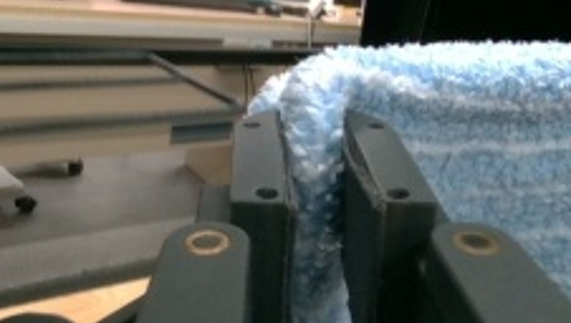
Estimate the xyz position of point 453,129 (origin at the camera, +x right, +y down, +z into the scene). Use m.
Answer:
(0.039, -0.008, 0.130)

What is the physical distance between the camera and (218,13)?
62.59 inches

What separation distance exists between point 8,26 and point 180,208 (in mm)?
948

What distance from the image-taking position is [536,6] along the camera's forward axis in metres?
1.398

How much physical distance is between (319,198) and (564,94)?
84 mm

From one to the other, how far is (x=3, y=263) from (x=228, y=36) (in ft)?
2.958

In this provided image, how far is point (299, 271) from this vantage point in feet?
0.315

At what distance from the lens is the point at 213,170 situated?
2115 millimetres

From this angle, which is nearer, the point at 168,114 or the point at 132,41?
the point at 132,41

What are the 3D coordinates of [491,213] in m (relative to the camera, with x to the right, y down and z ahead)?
(0.050, 0.012, 0.137)

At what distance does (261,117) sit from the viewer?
0.367ft

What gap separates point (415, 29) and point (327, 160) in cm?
151.0

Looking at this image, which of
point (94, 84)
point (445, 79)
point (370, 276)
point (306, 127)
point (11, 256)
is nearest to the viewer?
point (370, 276)

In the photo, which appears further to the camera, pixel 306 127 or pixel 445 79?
pixel 445 79

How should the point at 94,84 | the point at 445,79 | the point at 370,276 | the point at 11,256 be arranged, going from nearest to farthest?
1. the point at 370,276
2. the point at 445,79
3. the point at 94,84
4. the point at 11,256

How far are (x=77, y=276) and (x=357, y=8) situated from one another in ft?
4.755

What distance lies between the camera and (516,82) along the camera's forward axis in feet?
0.459

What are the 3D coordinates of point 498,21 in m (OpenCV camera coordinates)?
(0.572, -0.379, 1.483)

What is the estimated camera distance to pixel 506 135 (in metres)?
0.139

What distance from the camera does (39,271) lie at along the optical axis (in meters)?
1.489

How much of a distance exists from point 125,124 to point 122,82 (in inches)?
4.69

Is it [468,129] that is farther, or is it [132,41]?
[132,41]

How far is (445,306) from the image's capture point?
67 millimetres
